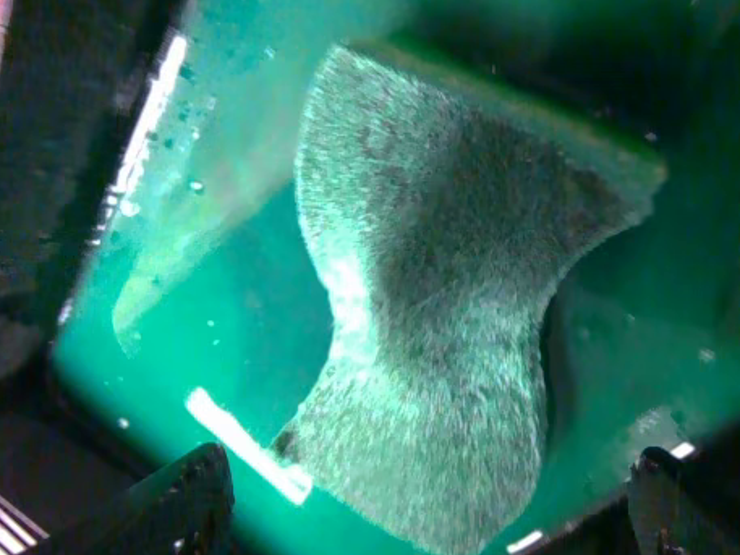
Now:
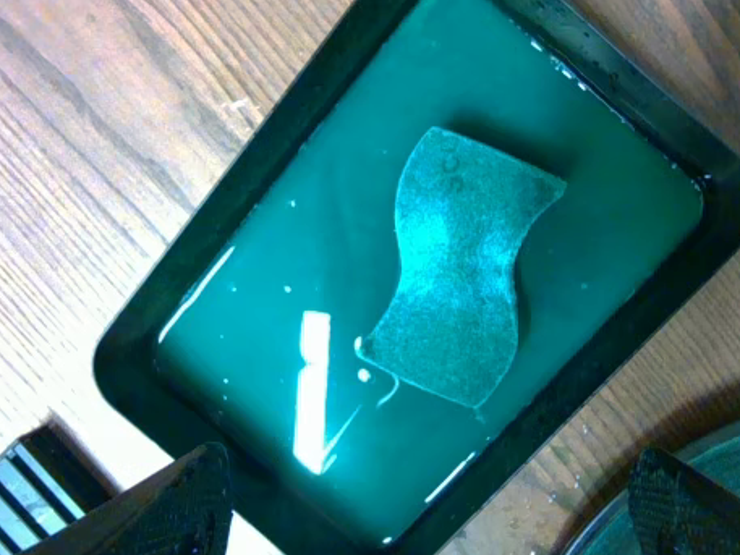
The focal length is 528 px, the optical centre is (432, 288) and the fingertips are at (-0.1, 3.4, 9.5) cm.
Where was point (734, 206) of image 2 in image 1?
out of view
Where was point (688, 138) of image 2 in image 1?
out of view
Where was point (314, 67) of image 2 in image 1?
out of view
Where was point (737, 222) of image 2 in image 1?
out of view
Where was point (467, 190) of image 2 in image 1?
[416, 200]
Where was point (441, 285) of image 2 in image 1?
[386, 376]
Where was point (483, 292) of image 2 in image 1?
[473, 382]
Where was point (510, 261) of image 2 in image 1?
[531, 325]
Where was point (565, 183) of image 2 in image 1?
[662, 170]
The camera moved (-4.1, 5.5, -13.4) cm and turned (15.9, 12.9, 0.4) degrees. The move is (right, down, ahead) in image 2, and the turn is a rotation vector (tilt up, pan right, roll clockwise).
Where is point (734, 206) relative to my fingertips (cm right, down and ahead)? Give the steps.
Same point in image 1: out of view, so can't triangulate
Estimated depth ≈ 22.8 cm
Right of the camera ≈ 13.2 cm
Down from the camera ≈ -3.6 cm
Offset = (right, down, depth) − fingertips = (13.2, -3.6, 22.8) − (-0.1, 3.4, 9.5) = (13.3, -7.0, 13.3) cm
Between the fingers? no
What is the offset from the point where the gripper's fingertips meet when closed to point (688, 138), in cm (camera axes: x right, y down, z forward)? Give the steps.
Same point in image 1: out of view, so can't triangulate
Estimated depth ≈ 22.9 cm
Right of the camera = (x − centre x) × depth ÷ focal length = (688 − 432) × 22.9 ÷ 528 = 11.1 cm
Down from the camera = (y − centre y) × depth ÷ focal length = (138 − 288) × 22.9 ÷ 528 = -6.5 cm
Offset = (right, down, depth) − fingertips = (11.1, -6.5, 22.9) − (-0.1, 3.4, 9.5) = (11.2, -9.9, 13.4) cm
Between the fingers? no
